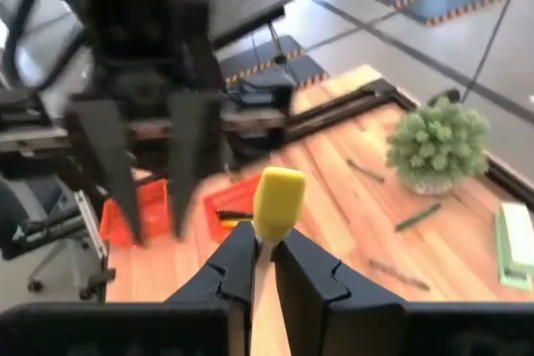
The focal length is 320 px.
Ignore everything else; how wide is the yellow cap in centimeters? 1.2
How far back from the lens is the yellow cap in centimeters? 7.9
